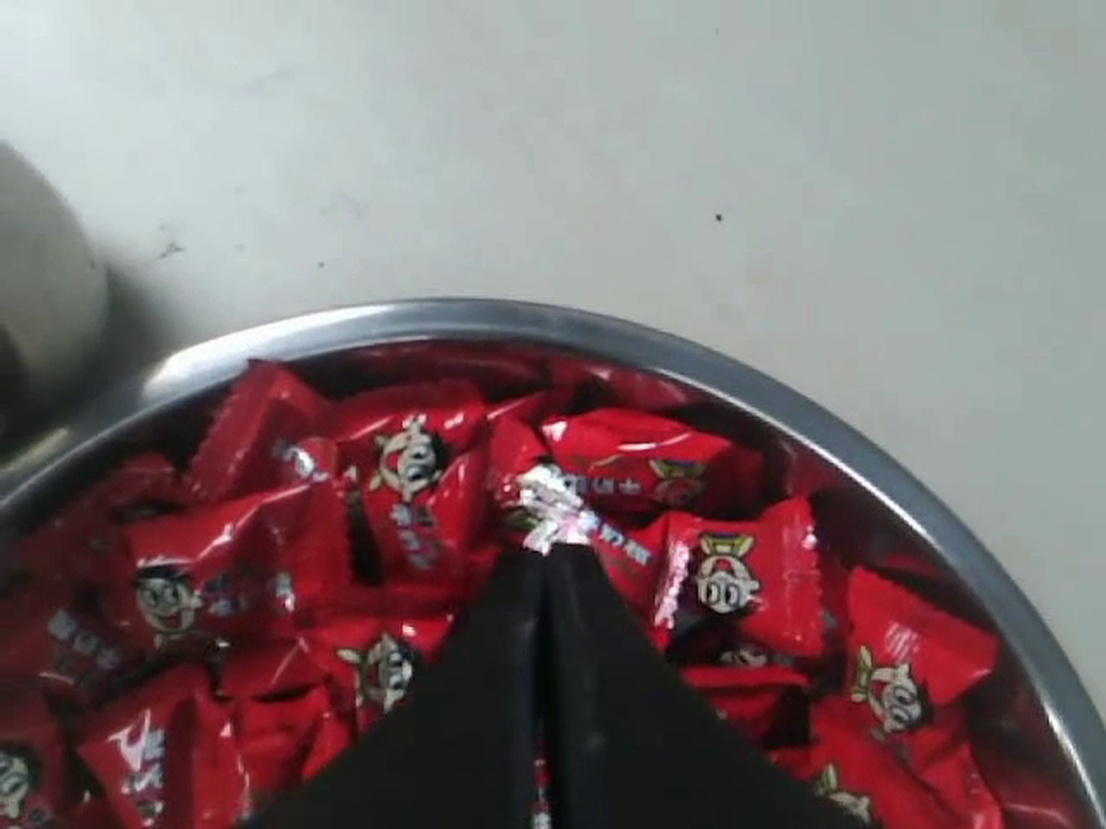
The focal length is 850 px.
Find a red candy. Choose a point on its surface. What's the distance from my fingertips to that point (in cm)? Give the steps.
Where the fingertips would meet: at (546, 604), depth ≈ 12.0 cm
Red candy: at (754, 569), depth ≈ 15.8 cm
Ahead = object depth − fingertip depth = 15.8 − 12.0 = 3.8 cm
Right of the fingertips ≈ 3.8 cm
Down from the fingertips ≈ 0.3 cm
Straight-line distance = √(ahead² + right² + down²) = √(3.8² + 3.8² + 0.3²) = 5.4 cm
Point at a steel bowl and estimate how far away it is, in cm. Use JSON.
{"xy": [1039, 703], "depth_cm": 14.6}
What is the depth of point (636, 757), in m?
0.068
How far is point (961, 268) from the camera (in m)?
0.201
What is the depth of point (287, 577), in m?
0.147
